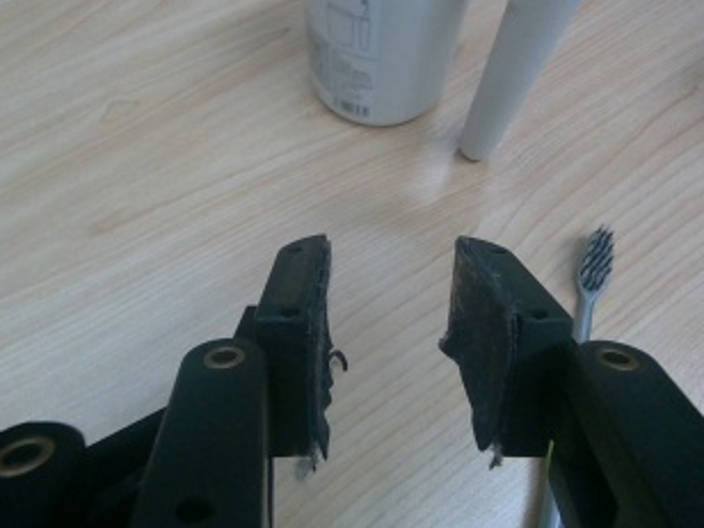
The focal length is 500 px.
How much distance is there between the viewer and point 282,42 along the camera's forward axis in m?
0.27

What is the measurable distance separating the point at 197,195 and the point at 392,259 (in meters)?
0.10

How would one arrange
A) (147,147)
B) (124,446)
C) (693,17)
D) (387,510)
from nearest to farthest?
(124,446), (387,510), (147,147), (693,17)

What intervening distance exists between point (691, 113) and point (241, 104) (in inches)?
9.45

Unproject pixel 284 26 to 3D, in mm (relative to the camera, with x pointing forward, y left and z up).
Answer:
(278, 38, 134)

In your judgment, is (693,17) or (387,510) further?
(693,17)

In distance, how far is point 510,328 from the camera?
0.254 ft

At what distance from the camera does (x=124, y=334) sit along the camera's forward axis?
0.21 meters

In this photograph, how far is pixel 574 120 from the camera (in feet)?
0.86

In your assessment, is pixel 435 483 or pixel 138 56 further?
pixel 138 56

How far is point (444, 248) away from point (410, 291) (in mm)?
27

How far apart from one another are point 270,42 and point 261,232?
0.12 m

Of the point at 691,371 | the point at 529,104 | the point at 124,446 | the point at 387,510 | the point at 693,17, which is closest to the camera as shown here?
the point at 124,446

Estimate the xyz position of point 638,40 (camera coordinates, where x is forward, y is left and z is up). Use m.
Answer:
(0.286, -0.165, 0.129)

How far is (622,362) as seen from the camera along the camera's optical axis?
0.07m

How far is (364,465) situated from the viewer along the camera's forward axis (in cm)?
19.1

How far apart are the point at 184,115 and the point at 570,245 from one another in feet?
0.66

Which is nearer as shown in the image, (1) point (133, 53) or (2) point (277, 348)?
(2) point (277, 348)

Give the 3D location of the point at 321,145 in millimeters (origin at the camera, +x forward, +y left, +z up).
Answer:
(248, 16, 59)

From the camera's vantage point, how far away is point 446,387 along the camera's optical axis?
20.4 centimetres

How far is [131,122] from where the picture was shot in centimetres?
24.9

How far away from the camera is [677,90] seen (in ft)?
0.89

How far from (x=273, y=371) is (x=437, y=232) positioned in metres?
0.17
